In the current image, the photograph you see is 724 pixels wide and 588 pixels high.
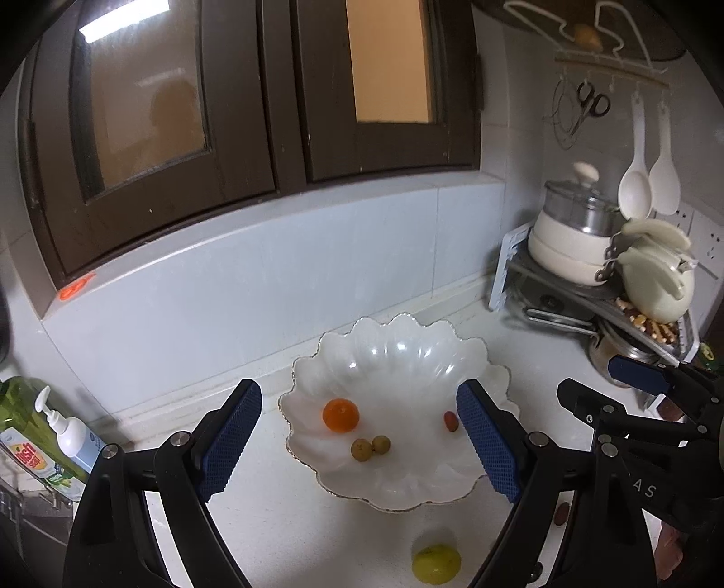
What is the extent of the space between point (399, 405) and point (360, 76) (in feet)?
1.572

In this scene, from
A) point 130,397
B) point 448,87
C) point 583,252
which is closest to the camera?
point 130,397

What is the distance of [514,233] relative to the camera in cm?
42.0

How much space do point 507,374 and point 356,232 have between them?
26.9 cm

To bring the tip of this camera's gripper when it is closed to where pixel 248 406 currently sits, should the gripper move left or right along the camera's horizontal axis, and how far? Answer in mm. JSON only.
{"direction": "left", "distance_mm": 42}

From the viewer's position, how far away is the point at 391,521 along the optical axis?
241mm

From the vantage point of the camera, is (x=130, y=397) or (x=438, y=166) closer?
(x=130, y=397)

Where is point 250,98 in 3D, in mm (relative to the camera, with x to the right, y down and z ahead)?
(-134, -257, 252)

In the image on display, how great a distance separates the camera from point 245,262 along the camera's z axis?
29.9 centimetres

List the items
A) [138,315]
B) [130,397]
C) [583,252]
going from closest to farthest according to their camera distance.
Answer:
[138,315] < [130,397] < [583,252]

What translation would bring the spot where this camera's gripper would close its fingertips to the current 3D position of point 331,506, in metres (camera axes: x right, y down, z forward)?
(-0.031, 0.195, 0.130)

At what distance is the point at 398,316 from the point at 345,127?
292 millimetres

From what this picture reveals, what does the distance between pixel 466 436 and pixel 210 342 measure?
351mm

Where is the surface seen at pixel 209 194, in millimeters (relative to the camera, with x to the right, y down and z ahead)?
(-189, -142, 294)

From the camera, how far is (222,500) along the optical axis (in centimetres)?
25.7

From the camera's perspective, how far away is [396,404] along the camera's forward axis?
0.368 m

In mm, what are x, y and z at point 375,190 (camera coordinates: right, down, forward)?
(23, -159, 356)

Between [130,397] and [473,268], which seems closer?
[130,397]

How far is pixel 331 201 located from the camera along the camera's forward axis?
12.89 inches

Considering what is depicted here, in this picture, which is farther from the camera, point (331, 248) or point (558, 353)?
point (558, 353)

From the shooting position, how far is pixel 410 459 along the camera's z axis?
0.972ft

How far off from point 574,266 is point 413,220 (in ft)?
0.888

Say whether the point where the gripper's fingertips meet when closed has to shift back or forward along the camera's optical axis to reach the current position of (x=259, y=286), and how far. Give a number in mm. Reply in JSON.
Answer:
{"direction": "forward", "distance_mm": 194}

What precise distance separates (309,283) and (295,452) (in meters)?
0.208

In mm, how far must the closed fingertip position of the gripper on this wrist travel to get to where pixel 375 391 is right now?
274

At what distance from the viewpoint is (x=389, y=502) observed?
0.216 meters

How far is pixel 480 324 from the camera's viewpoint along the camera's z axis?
49.8 centimetres
